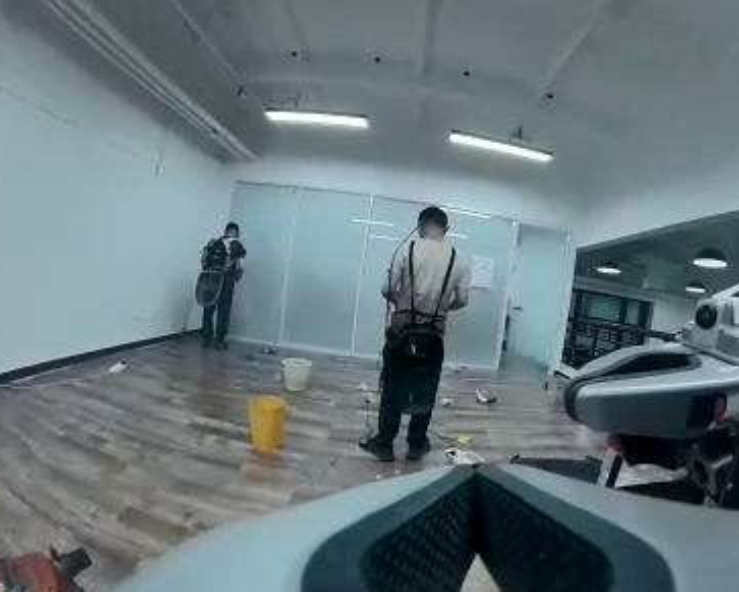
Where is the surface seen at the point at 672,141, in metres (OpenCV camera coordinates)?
(3.053, -1.784, 2.044)

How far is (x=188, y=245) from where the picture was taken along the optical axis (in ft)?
14.455

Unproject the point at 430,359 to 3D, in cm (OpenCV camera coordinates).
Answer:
(35.5, 38.0, 179.9)

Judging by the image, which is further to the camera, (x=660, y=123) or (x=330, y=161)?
(x=330, y=161)

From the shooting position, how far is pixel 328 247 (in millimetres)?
4685

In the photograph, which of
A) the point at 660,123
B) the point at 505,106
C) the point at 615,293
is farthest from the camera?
the point at 615,293

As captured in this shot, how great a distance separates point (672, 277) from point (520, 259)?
3563 mm

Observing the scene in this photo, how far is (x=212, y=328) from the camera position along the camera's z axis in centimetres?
440.7

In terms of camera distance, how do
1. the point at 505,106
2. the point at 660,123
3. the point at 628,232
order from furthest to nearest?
the point at 505,106
the point at 628,232
the point at 660,123

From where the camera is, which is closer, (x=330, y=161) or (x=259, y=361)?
(x=259, y=361)

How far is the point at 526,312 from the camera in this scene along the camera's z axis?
4453 millimetres

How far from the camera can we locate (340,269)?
183.16 inches

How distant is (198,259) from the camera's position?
463.2 centimetres

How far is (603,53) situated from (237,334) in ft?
19.583

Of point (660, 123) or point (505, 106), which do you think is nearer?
point (660, 123)

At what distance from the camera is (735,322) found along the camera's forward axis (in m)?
0.097

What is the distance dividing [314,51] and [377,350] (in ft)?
13.467

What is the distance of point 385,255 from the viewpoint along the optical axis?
456.9 centimetres

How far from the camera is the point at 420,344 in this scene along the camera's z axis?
177.8cm

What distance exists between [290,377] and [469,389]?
1.951 metres

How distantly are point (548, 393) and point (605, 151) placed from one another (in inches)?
143.92

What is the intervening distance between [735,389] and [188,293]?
526.0 centimetres

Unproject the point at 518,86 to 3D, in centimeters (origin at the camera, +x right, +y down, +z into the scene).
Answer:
(164.0, -264.7, 308.4)
